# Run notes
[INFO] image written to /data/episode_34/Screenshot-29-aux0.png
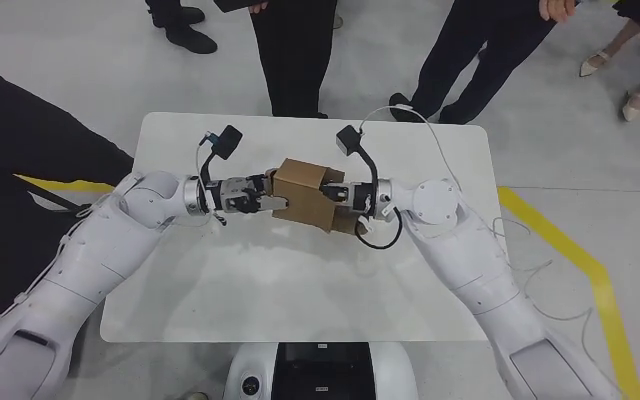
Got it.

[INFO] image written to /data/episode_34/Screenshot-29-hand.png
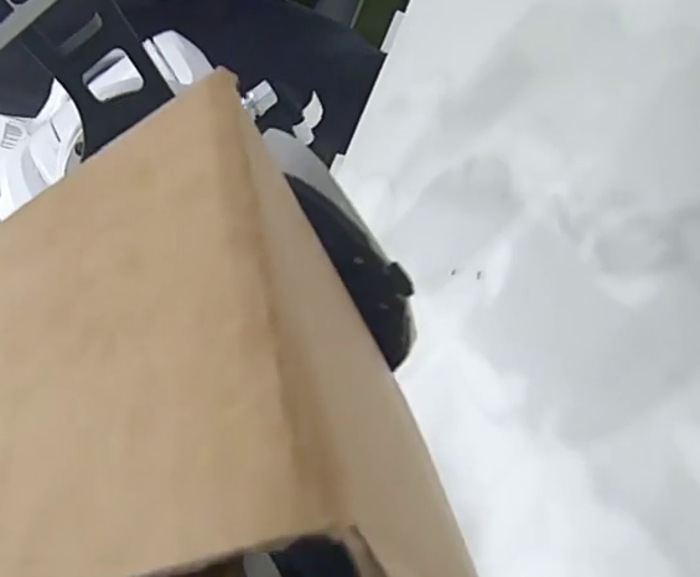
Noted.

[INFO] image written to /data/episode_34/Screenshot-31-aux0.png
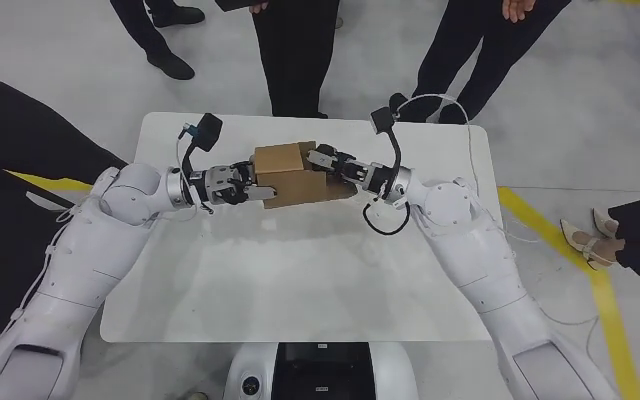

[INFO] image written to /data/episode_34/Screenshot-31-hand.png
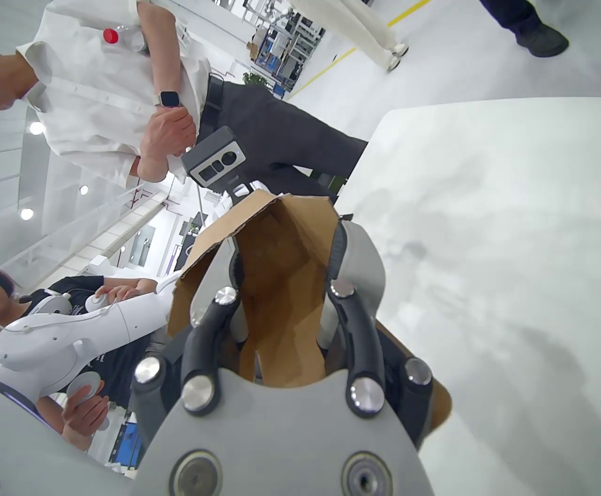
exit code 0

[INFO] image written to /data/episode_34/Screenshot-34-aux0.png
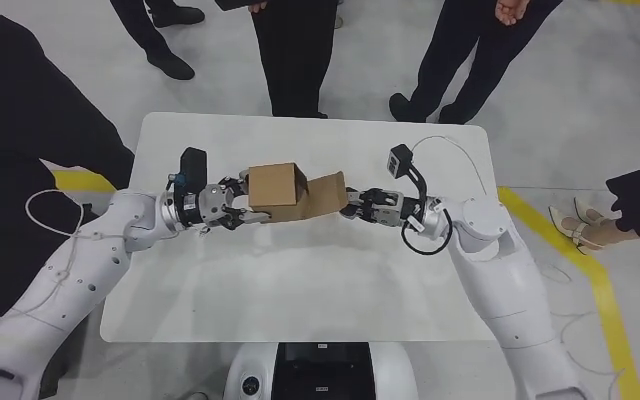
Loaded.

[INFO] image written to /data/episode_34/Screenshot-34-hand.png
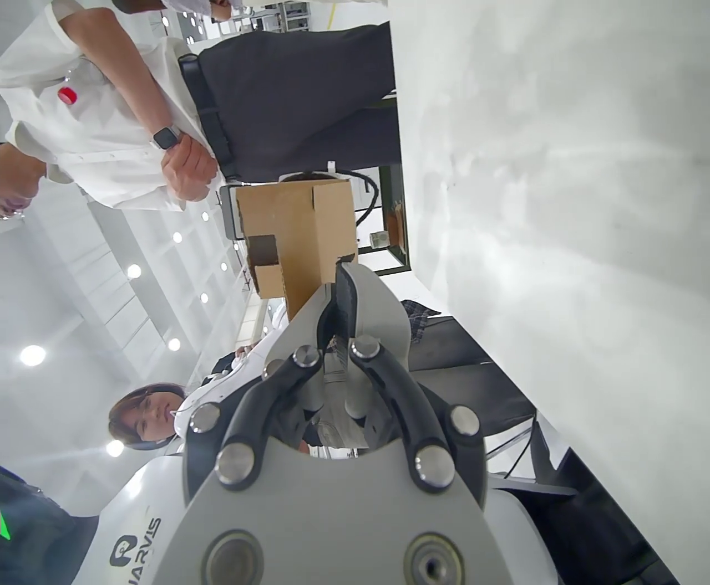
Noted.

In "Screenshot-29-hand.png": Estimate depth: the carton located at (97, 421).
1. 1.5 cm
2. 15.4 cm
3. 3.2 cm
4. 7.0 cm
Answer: 4. 7.0 cm
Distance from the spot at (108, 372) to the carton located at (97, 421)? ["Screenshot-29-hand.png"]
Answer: 0.8 cm
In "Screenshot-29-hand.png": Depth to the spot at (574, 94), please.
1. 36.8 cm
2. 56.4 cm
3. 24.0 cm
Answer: 1. 36.8 cm
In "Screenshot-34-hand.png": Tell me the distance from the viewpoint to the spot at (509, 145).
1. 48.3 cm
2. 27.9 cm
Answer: 2. 27.9 cm
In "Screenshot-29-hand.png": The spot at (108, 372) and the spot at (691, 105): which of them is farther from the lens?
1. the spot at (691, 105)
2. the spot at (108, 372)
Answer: 1. the spot at (691, 105)
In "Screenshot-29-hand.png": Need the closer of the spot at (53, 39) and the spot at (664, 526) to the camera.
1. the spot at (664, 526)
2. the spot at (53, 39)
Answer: 2. the spot at (53, 39)
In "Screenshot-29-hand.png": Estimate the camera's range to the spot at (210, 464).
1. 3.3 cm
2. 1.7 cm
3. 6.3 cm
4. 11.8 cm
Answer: 3. 6.3 cm
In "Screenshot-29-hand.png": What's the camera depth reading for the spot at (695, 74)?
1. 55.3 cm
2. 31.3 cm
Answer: 2. 31.3 cm
